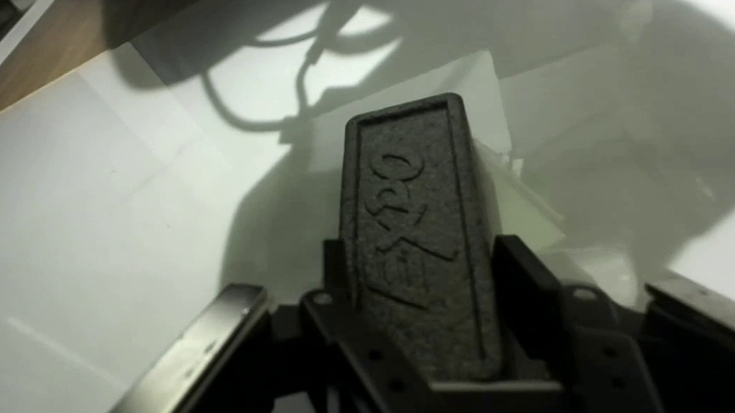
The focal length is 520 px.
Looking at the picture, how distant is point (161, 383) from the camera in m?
0.092

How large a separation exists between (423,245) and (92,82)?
1.971 ft

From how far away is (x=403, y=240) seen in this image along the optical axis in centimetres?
18.2

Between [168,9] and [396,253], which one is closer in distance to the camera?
[396,253]

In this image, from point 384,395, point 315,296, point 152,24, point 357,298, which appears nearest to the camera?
point 384,395

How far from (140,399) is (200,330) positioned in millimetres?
22

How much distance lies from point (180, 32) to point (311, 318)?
0.561 metres

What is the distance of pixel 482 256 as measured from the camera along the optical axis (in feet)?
0.551

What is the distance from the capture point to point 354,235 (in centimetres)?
19.1

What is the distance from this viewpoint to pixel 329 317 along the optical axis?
0.379 ft

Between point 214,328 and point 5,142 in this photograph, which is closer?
point 214,328

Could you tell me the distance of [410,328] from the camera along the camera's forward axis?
16.1 cm

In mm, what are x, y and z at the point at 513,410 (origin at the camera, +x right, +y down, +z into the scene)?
(26, 36, 92)

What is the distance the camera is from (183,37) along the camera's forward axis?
59.1 cm

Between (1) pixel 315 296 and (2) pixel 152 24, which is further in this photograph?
(2) pixel 152 24

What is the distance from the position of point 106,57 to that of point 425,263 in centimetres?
59.2

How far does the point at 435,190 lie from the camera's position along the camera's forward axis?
0.634 feet

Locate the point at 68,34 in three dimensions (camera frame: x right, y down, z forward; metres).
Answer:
(-0.472, -0.273, 0.798)

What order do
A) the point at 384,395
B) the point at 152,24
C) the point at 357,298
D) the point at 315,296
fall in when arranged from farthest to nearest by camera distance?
the point at 152,24
the point at 357,298
the point at 315,296
the point at 384,395

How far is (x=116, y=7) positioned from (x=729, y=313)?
0.853 m

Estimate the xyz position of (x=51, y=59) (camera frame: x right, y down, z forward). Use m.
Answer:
(-0.459, -0.214, 0.729)

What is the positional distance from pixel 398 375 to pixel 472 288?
78 millimetres

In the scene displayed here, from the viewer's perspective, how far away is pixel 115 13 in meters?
0.738
